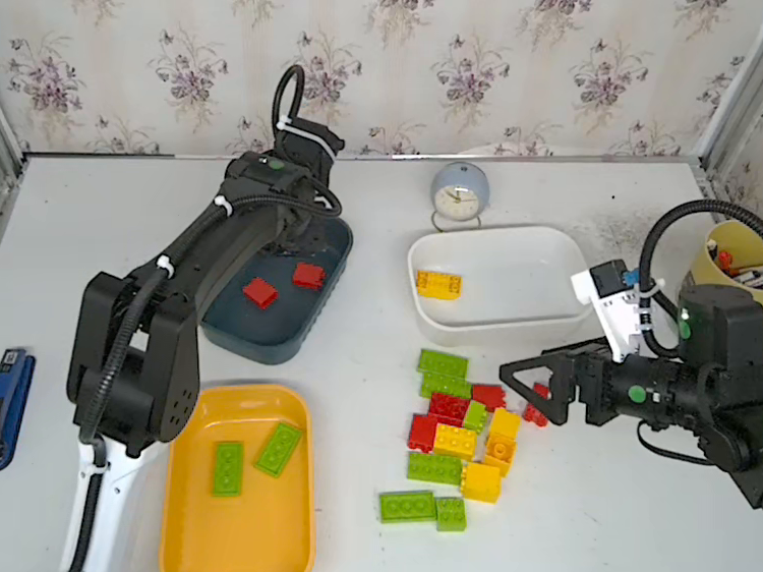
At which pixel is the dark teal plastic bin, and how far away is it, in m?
(276, 307), 1.052 m
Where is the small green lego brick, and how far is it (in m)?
(453, 512), 0.851 m
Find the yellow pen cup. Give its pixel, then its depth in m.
(737, 251), 0.960 m
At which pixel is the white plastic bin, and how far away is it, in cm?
(485, 286), 109.0 cm
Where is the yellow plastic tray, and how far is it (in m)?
(239, 466), 0.910 m
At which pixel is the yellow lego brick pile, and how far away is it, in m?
(480, 481), 0.865 m
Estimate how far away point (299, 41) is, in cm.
115.3
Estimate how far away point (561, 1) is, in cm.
110.1
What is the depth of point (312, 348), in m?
1.02
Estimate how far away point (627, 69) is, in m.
1.19
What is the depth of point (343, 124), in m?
1.25
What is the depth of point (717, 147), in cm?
126.0
